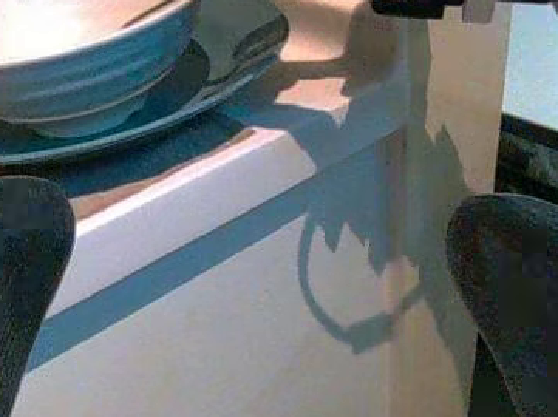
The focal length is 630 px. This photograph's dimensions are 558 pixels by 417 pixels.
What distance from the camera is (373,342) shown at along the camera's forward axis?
48.5cm

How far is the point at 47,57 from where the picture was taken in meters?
0.247

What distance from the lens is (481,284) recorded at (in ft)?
0.325

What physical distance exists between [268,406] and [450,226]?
35.6cm

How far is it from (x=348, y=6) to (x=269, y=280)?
0.542 ft

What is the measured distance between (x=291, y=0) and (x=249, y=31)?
0.042 meters

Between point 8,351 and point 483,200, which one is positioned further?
point 483,200

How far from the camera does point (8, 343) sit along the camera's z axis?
0.252 ft

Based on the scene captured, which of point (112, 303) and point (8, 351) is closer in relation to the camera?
point (8, 351)

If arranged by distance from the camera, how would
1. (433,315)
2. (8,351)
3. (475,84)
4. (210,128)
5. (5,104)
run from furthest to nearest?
(433,315) > (475,84) > (210,128) > (5,104) > (8,351)

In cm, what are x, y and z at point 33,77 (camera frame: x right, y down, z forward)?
(-10.4, -5.5, 25.5)

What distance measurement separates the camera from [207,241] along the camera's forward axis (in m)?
0.331

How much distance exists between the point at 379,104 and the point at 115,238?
6.48 inches

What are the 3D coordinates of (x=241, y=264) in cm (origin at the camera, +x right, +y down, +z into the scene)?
(-2.1, 3.1, 35.6)

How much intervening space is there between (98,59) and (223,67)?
0.116m

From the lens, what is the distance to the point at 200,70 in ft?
1.198

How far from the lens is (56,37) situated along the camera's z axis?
1.194 feet

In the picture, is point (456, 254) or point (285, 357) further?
point (285, 357)

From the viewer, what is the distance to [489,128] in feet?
1.446

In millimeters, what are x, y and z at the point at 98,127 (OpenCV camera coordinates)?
(-93, -41, 315)

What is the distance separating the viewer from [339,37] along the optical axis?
0.370m

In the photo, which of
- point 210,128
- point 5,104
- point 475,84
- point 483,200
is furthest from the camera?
point 475,84

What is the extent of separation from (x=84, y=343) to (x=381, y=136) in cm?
19.6
